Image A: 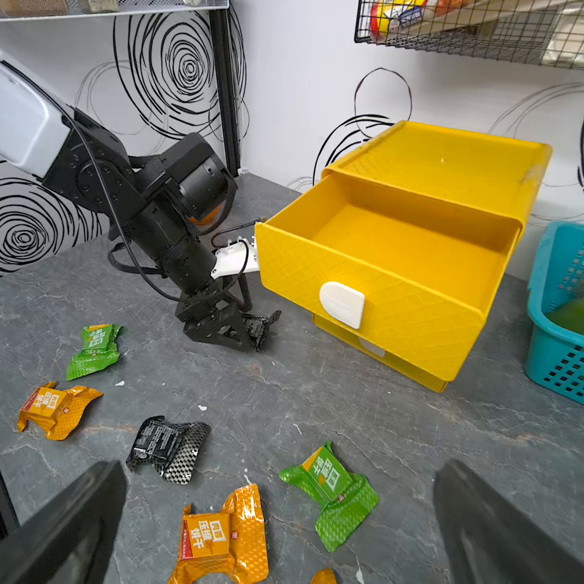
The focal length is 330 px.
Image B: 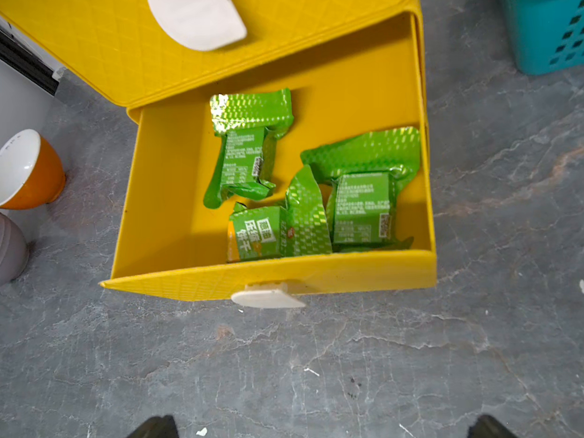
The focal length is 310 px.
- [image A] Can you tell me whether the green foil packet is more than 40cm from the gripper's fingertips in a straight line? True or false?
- False.
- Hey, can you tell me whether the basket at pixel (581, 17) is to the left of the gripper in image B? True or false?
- False.
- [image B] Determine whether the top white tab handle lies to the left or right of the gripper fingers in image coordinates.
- Left.
